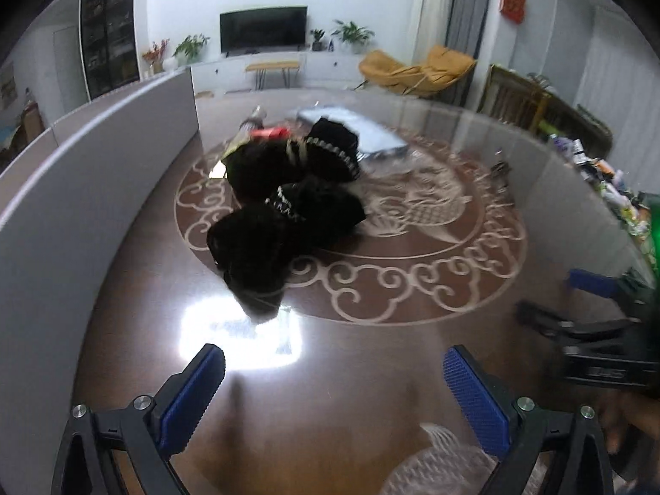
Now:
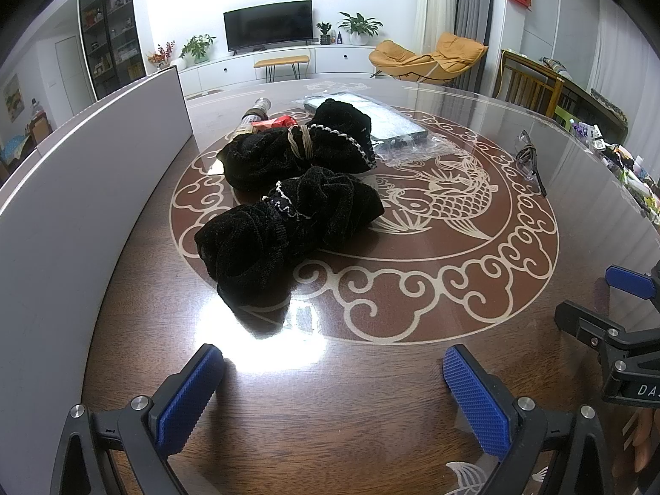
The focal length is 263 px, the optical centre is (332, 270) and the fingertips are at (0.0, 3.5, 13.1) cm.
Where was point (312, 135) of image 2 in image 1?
[308, 148]
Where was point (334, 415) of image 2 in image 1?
[324, 382]
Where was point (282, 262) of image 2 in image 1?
[280, 257]
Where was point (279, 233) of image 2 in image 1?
[280, 231]
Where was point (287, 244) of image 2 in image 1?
[286, 240]
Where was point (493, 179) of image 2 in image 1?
[467, 191]
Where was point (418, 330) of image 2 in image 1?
[393, 314]
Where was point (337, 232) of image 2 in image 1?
[328, 232]
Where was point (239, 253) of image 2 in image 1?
[248, 245]
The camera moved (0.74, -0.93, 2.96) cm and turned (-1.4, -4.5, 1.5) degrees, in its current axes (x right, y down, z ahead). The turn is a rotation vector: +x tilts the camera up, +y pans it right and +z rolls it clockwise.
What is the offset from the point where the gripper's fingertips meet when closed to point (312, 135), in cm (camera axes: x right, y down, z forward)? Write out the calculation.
Same point in image 1: (308, 148)
Lens distortion: significant, but it mostly cancels in the depth
With the camera's turn undone = (308, 148) rotated by (1.4, 4.5, -1.5) degrees = (325, 141)
Parallax in x = 325 - 312 = 13 px
Pixels from centre = 325 - 332 = -7 px
Depth = (focal length × move right - pixels from centre × move ahead) / parallax = (263 × 0.74 - (-7) × 2.96) / 13 = (194.62 - (-20.72)) / 13 = 215.34 / 13 = 16.6 cm
Right of the camera ≈ -1.4 cm
Down from the camera ≈ -9.4 cm
From the fingertips = (right, down, depth) - fingertips = (-1.4, -9.4, 16.6) - (0.0, 3.5, 13.1) = (-1.4, -12.9, 3.5) cm
Would closing now pinch that exact spot? no
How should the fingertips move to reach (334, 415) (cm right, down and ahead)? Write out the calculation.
Same point in image 1: (324, 382)
Lens distortion: too large to triangulate
Estimated depth ≈ 11.2 cm
Right of the camera ≈ 0.1 cm
Down from the camera ≈ 6.9 cm
From the fingertips = (right, down, depth) - fingertips = (0.1, 6.9, 11.2) - (0.0, 3.5, 13.1) = (0.1, 3.4, -1.9) cm
Would closing now pinch that exact spot? no
